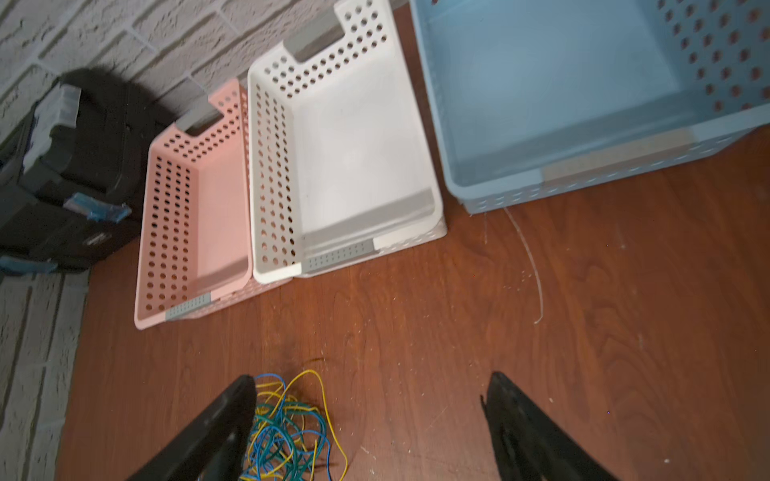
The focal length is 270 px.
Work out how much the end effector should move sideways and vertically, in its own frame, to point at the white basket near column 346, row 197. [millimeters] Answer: Shift 35 millimeters to the left and 26 millimeters down.
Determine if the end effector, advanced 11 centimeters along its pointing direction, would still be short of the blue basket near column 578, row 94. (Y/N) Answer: Y
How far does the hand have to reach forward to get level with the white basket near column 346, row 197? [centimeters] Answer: 26.8 centimeters more.
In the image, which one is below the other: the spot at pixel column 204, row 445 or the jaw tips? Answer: The spot at pixel column 204, row 445 appears below the jaw tips in the image.
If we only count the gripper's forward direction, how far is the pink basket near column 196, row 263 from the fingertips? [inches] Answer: Around 12.2 inches forward.
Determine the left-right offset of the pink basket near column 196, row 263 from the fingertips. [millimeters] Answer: Something like 289 millimeters to the left.
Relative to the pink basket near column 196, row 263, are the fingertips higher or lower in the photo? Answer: In the photo, the fingertips appear lower than the pink basket near column 196, row 263.
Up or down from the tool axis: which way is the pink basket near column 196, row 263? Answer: In the end effector's frame, the vertical direction toward the pink basket near column 196, row 263 is down.
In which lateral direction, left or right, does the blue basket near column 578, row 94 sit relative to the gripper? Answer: I'd say right.
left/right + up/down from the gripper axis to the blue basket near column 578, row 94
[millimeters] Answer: To center the blue basket near column 578, row 94 on the tool axis, the gripper moves 197 millimeters to the right and 86 millimeters up.
